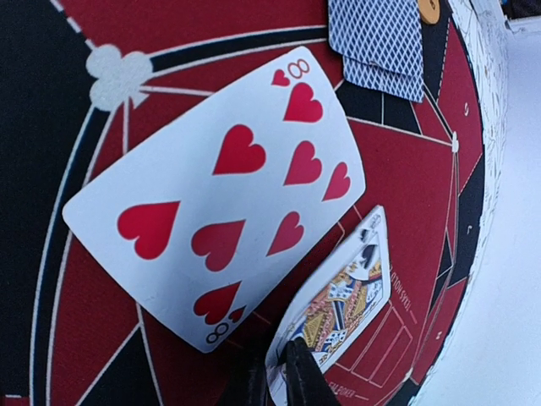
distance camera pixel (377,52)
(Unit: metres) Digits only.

0.102

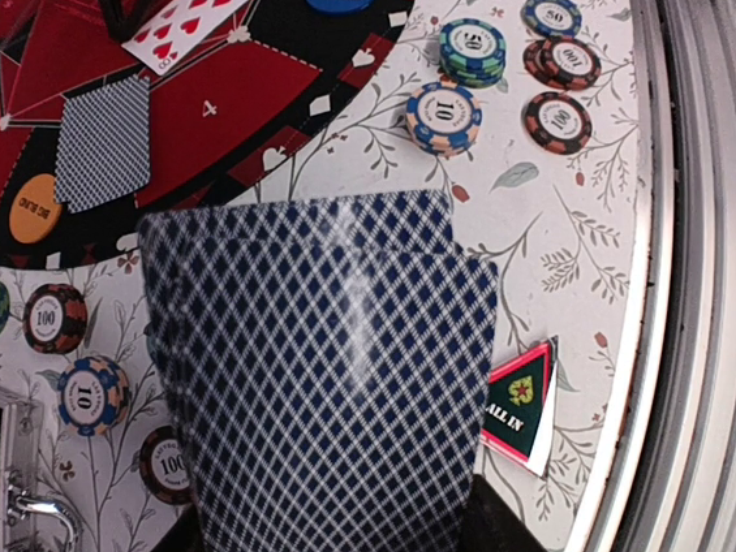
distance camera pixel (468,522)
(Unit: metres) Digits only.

0.069

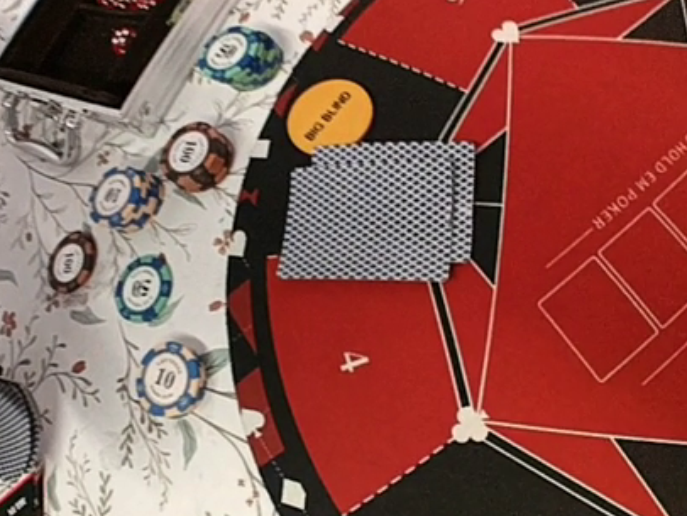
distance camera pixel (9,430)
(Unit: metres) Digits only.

0.285

